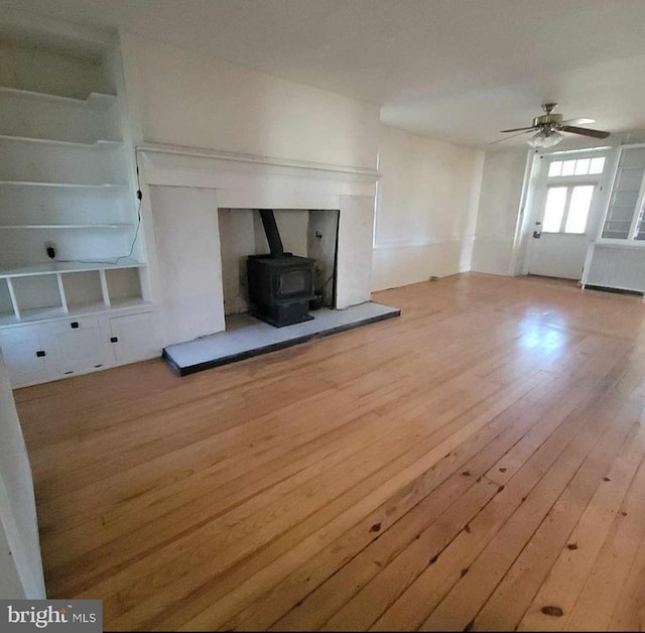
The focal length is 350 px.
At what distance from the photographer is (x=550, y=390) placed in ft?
9.01

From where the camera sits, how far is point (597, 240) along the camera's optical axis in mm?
6316

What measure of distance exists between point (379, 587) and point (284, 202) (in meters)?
3.40

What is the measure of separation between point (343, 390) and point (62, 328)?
229cm

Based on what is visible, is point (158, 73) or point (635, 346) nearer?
point (158, 73)

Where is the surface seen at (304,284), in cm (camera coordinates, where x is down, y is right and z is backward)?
(-37, -21, -407)

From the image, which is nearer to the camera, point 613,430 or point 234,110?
point 613,430

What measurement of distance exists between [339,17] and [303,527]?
3121 millimetres

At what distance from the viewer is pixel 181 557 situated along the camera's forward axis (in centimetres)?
138

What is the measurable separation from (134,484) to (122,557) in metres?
0.42

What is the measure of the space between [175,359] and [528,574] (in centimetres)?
276

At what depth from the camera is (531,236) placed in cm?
761

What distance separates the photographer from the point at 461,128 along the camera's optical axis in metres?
5.47

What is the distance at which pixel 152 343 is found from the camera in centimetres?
322

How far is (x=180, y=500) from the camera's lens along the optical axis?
1.66m

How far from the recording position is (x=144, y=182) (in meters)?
2.88

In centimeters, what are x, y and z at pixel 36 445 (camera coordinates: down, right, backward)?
(76, -169, -206)

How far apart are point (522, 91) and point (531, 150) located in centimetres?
370

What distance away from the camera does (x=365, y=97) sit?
4027 mm

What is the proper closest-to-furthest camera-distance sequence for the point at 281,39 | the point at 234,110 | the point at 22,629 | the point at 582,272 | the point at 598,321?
the point at 22,629, the point at 281,39, the point at 234,110, the point at 598,321, the point at 582,272

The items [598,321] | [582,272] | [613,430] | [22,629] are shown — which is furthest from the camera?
[582,272]

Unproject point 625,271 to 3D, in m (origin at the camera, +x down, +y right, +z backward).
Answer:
(-0.78, 5.29, -6.08)

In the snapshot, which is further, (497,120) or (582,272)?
(582,272)
